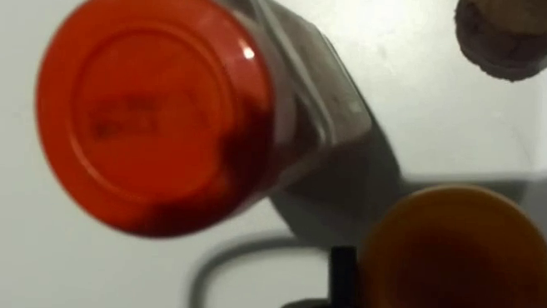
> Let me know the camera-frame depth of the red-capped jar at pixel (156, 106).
Approximately 104 millimeters.
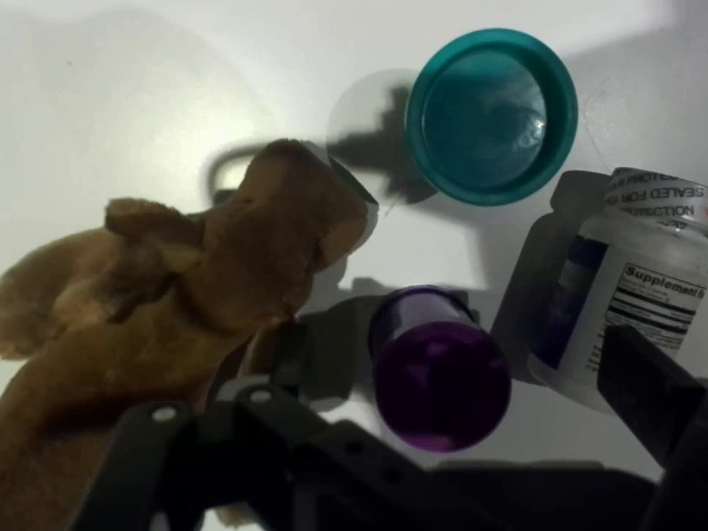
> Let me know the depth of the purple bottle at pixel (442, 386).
Approximately 173 millimeters.
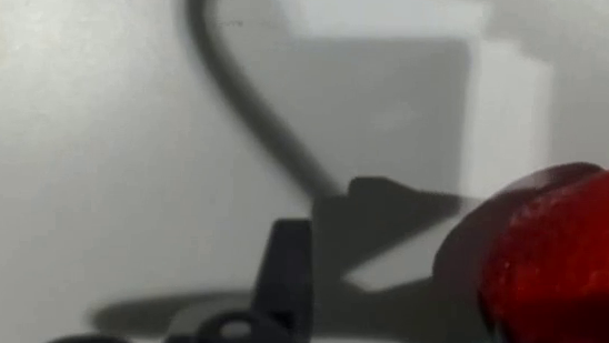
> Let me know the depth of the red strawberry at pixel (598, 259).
Approximately 155 millimeters.
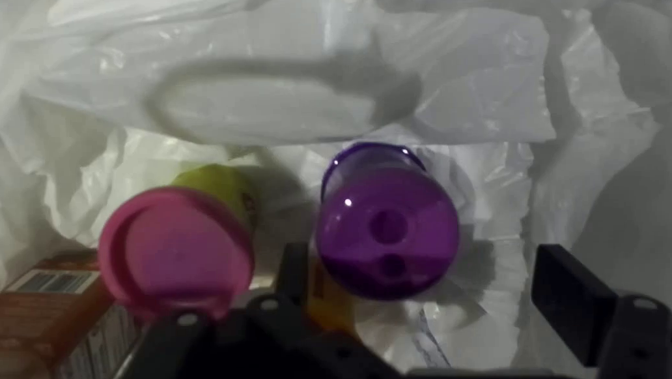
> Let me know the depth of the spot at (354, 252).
Approximately 148 millimeters.
